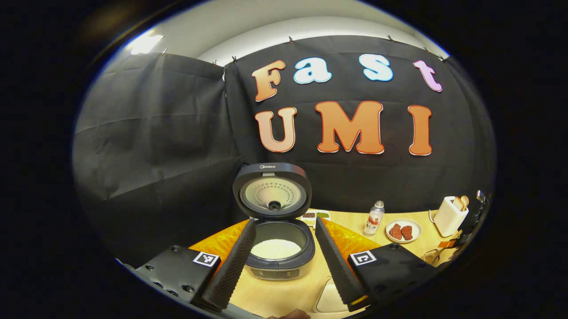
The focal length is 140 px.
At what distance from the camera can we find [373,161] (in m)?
0.610

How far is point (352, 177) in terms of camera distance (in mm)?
697

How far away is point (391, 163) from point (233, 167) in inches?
42.25

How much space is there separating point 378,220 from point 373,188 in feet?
0.762

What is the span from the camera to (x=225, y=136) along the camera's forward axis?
1057 millimetres

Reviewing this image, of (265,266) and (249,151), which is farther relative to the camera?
(249,151)

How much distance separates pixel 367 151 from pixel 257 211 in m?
0.593

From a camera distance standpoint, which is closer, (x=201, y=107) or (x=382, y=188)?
(x=382, y=188)

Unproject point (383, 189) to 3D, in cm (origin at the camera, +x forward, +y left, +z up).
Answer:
(59.0, -51.5, -17.2)

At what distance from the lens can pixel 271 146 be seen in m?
0.990

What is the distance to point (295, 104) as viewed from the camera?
0.799m

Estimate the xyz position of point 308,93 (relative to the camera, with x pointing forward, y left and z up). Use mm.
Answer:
(738, -144, 448)

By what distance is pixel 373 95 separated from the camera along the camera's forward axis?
1.753 feet

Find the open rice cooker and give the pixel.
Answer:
(277,248)

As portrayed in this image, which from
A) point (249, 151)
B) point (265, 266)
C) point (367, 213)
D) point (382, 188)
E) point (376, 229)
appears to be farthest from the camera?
point (249, 151)

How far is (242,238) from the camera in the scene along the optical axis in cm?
10.1

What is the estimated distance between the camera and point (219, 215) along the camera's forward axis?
3.002 ft

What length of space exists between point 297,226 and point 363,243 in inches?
15.80
